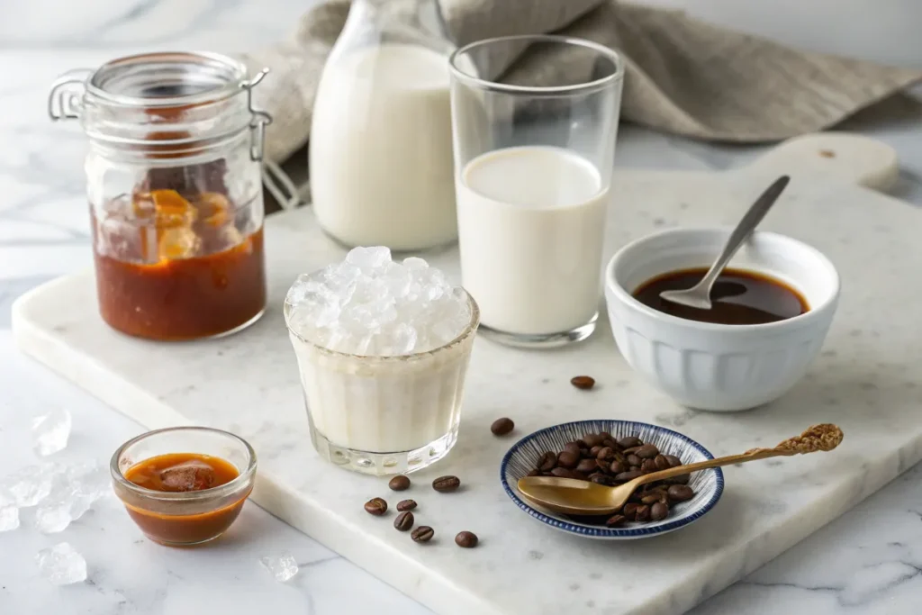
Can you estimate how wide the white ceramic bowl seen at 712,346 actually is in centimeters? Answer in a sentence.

The white ceramic bowl seen at 712,346 measures 9.6 cm across.

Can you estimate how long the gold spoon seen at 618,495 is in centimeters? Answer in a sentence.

The estimated length of the gold spoon seen at 618,495 is 12.9 cm.

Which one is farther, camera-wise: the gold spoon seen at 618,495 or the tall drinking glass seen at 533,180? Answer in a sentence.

Of the gold spoon seen at 618,495 and the tall drinking glass seen at 533,180, the more distant from the viewpoint is the tall drinking glass.

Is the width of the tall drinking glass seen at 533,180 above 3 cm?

yes

